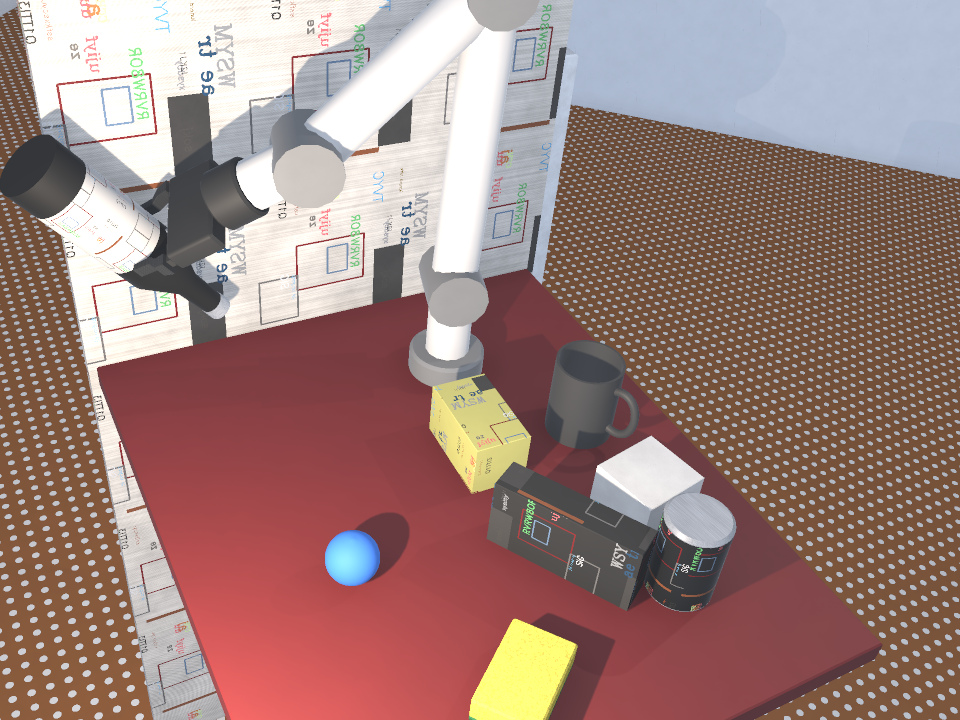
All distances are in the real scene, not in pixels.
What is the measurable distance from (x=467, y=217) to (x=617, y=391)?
0.269 meters

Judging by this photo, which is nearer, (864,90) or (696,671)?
(696,671)

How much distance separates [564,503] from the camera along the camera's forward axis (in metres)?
1.063

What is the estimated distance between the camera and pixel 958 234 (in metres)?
3.531

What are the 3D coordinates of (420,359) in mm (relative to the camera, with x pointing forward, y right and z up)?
(1308, -76, 1)

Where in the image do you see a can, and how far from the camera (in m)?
[689, 551], 1.018 m

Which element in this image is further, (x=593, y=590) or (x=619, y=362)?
(x=619, y=362)

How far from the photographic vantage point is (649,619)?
106.7 cm

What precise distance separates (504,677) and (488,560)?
0.170m

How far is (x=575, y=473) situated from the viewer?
1224 mm

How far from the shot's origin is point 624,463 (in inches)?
44.90

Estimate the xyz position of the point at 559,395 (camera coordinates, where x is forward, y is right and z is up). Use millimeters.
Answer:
(1227, 95, -42)

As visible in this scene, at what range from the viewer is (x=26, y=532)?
2.161 metres

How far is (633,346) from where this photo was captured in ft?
9.391

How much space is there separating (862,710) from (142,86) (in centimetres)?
174.1

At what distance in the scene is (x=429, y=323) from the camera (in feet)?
4.250

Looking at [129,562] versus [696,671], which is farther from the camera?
[129,562]

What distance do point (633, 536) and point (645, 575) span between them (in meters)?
0.082
